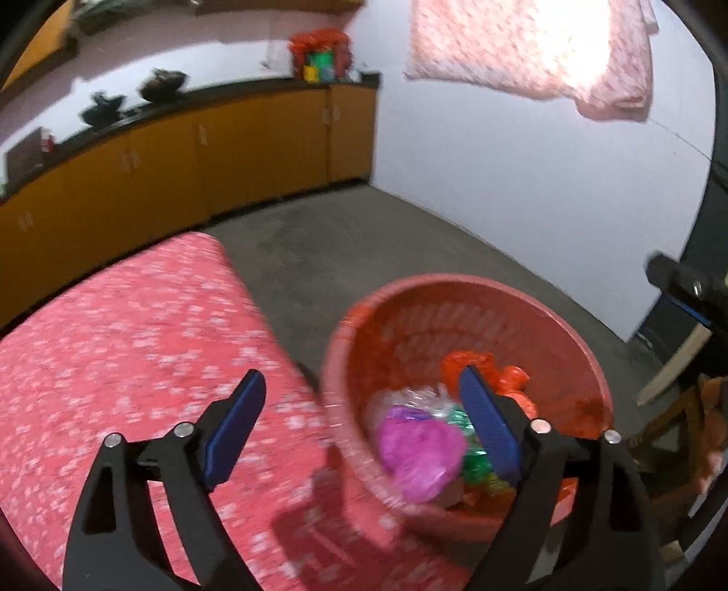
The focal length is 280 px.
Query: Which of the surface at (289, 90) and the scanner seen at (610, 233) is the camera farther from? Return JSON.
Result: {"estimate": null}
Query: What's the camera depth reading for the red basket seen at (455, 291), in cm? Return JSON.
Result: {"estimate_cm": 31.6}
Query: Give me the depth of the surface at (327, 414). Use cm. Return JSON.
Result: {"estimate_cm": 18.0}
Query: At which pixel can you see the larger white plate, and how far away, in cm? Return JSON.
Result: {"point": null, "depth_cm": null}
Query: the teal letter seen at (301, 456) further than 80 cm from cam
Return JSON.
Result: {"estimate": null}
